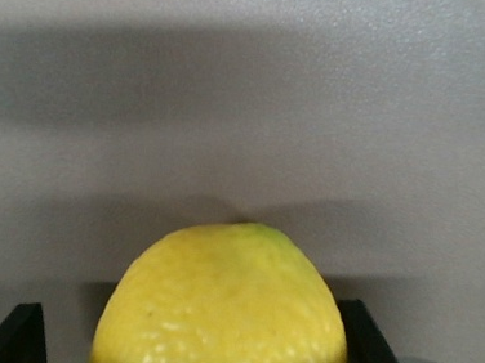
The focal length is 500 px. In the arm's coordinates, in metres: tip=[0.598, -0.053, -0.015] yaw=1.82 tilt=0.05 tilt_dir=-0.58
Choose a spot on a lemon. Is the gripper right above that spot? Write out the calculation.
Lemon: pixel (219, 337)
Going straight down, the gripper lands at: (192, 308)
Gap right in the picture ≈ 0.011 m
Gap up in the picture ≈ 0.020 m (measured parallel to the ground, though from here the point appears below the landing spot)
Picture right, in the arm's axes = (cos(yaw), sin(yaw)) = (cos(1.82), sin(1.82)) = (-0.247, 0.969)
Picture up, in the arm's axes = (-sin(yaw), cos(yaw)) = (-0.969, -0.247)
Move = gap right * picture right + gap up * picture up = 0.011 * (-0.247, 0.969) + 0.020 * (-0.969, -0.247) = (-0.022, 0.006) m
New position = tip + move = (0.598, -0.053) + (-0.022, 0.006) = (0.576, -0.047) m
Length of the move = sqrt((-0.022)^2 + 0.006^2) = 0.023 m
Lined up (within 0.02 m)? 0.023 >= 0.02, so no
